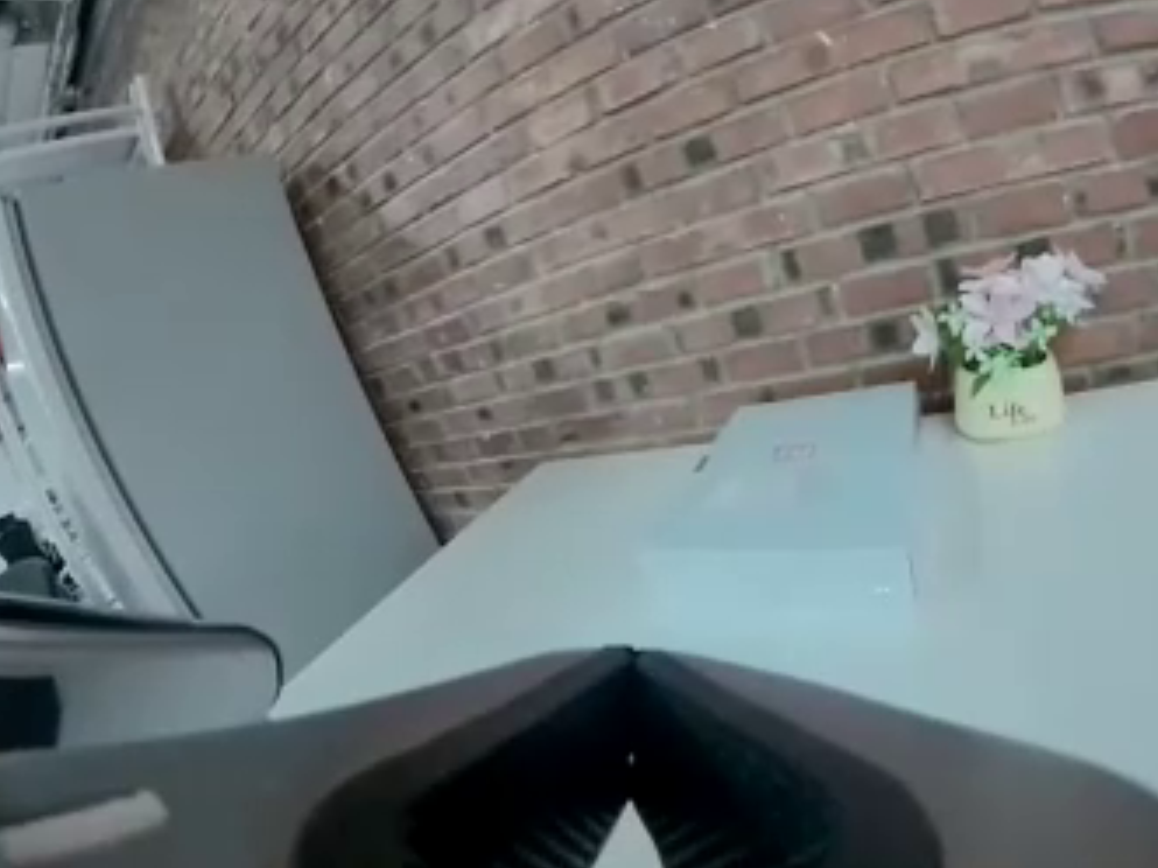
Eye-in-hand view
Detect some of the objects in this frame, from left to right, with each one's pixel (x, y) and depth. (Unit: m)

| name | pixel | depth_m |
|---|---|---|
| grey partition panel | [194, 334] | 0.719 |
| white box | [795, 505] | 0.455 |
| flower pot | [1012, 404] | 0.488 |

